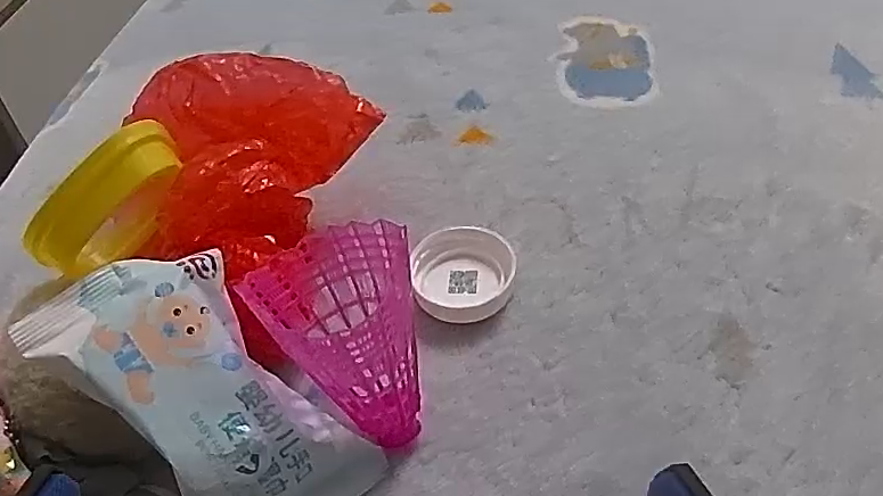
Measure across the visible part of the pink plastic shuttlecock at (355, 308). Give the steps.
True size ≈ 6.5 cm
Edge pixels: (305, 239), (421, 398)
Apparent size = √((421 - 305)² + (398 - 239)²) = 197 px
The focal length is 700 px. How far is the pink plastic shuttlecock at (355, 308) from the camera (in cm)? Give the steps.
Distance from the camera = focal length × true size / apparent size = 700 × 6.5 / 197 = 23.1 cm
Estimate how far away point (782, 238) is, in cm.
25.3
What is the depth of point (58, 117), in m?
0.42
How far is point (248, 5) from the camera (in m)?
0.46
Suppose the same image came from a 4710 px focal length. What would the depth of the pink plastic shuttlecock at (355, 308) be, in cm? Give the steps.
Distance from the camera = focal length × true size / apparent size = 4710 × 6.5 / 197 = 155.4 cm
